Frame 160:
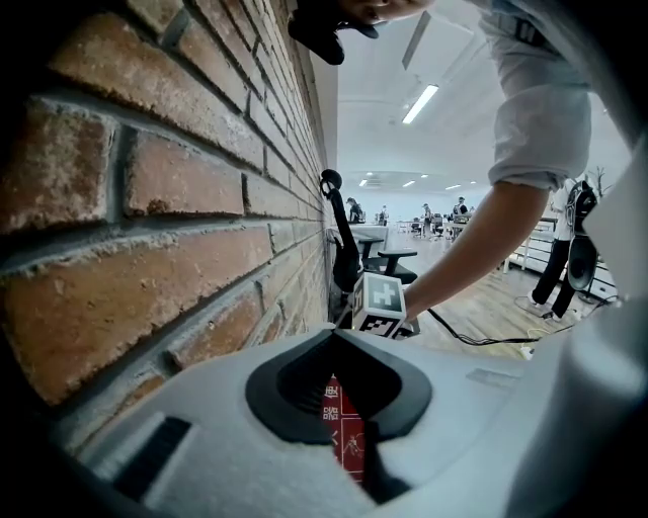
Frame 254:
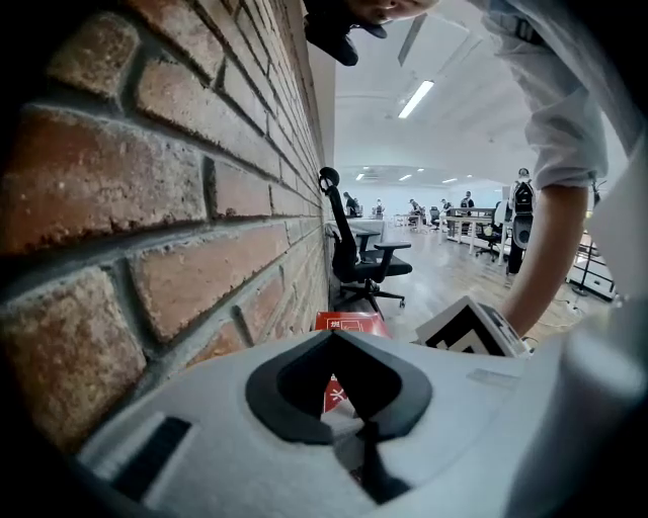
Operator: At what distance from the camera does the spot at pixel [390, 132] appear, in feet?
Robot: 9 feet or so.
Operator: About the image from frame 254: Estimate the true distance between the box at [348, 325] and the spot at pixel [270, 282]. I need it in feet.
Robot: 1 foot or so.
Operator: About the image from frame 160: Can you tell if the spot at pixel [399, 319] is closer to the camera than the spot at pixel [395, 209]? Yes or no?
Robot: Yes
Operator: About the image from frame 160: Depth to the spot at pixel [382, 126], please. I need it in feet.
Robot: About 9 feet from the camera.
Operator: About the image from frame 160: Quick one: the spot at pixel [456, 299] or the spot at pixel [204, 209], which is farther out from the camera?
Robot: The spot at pixel [456, 299], by depth.
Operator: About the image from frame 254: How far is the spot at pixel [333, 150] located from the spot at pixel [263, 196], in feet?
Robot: My estimate is 5 feet.
